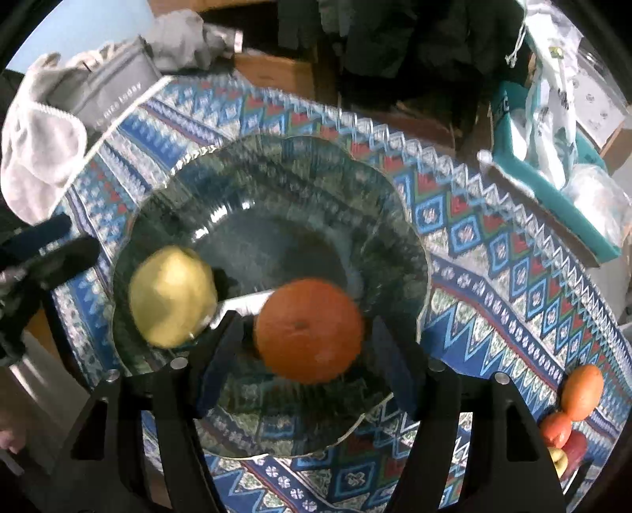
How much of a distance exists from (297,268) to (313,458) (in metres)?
0.150

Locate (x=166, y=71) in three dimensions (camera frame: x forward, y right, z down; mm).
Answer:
(460, -399, -528)

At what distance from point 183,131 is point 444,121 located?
0.611 meters

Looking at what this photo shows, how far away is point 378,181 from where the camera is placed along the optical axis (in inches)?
6.09

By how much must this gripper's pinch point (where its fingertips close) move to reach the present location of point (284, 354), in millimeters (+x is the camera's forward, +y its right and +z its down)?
(1, -13, 19)

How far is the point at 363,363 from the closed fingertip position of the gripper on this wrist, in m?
0.062

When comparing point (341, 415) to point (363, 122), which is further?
point (363, 122)

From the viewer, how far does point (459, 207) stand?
0.593 feet

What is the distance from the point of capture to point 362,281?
168 mm

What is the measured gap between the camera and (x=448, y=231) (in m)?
0.178

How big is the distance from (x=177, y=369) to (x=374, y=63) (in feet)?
1.504

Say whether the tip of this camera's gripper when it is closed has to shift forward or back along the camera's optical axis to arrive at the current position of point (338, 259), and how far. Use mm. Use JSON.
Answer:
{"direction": "forward", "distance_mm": 55}

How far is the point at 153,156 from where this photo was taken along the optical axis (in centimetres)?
26.5

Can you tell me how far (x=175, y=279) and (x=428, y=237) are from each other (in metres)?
0.194

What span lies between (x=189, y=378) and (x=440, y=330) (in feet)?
0.509

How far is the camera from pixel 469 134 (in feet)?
1.316

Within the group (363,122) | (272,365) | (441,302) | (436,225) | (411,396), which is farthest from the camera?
(363,122)

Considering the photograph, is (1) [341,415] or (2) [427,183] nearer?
(1) [341,415]

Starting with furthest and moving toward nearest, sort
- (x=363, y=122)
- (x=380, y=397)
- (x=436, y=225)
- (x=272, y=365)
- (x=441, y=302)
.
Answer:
(x=363, y=122) → (x=436, y=225) → (x=441, y=302) → (x=272, y=365) → (x=380, y=397)

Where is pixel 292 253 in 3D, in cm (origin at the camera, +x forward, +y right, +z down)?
(19.8, -1.1, -0.2)

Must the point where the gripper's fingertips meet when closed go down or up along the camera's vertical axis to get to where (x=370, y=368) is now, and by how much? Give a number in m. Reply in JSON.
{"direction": "down", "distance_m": 0.042}

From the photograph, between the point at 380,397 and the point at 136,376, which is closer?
the point at 136,376

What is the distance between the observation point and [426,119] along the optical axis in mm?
526

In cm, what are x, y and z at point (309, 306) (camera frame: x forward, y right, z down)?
(13.4, 0.2, 2.8)

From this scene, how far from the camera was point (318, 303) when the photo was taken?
13.4 centimetres

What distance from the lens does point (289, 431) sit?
146 millimetres

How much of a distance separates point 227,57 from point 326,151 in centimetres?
76.2
